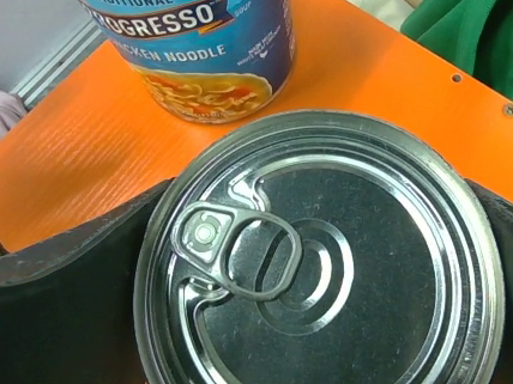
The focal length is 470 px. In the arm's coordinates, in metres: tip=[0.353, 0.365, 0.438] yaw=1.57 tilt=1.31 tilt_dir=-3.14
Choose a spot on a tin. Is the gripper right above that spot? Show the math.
Tin: pixel (319, 276)
Where the gripper would land: (315, 194)
Offset right in the image ≈ 0.001 m
Offset up in the image ≈ -0.031 m
Image right, in the arm's axes = (cos(yaw), sin(yaw)) = (cos(1.57), sin(1.57)) = (0.001, 1.000)
Image up, in the arm's axes = (-sin(yaw), cos(yaw)) = (-1.000, 0.001)
Move = offset right × image right + offset up × image up = 0.001 × (0.001, 1.000) + (-0.031) × (-1.000, 0.001) = (0.031, 0.001) m
New position = tip + move = (0.353, 0.365) + (0.031, 0.001) = (0.384, 0.366) m
Distance to move = √(0.031² + 0.001²) = 0.031 m
Lined up (within 0.02 m)? 0.031 ≥ 0.02, so no
